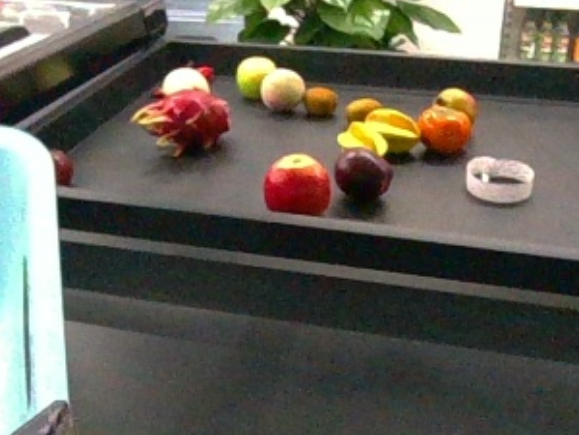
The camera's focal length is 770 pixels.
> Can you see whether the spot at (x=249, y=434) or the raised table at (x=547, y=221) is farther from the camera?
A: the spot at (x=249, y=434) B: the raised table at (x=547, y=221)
B
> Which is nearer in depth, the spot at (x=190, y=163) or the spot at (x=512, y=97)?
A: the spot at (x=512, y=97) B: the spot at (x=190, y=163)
B
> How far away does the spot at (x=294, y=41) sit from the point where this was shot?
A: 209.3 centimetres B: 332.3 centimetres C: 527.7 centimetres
A
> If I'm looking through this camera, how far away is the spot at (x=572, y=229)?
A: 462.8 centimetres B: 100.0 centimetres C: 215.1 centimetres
B
